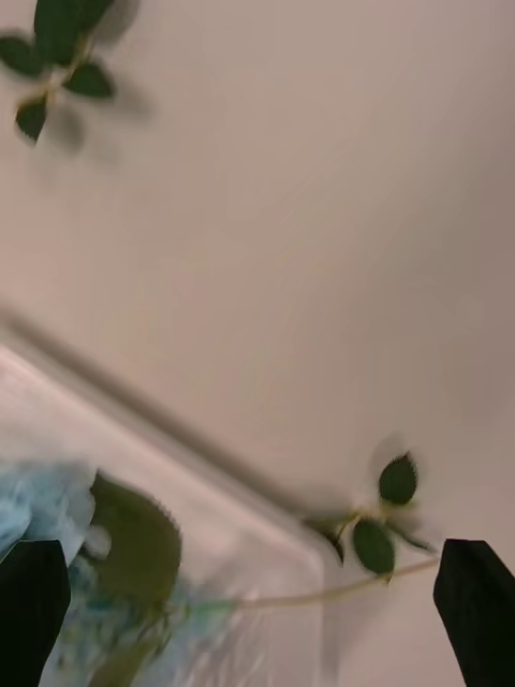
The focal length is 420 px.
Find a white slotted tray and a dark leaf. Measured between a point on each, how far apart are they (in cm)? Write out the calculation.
White slotted tray: pixel (227, 538), depth: about 35.3 cm
Dark leaf: pixel (374, 547), depth: about 34.1 cm
Difference across the image: about 12.1 cm
Depth difference = 35.3 - 34.1 = 1.2 cm
Total distance = sqrt(difference across the image^2 + depth difference^2) = sqrt(12.1^2 + 1.2^2) = 12.2 cm
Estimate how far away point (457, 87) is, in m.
0.294
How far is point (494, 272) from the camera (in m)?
0.312
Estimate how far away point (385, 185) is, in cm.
30.7
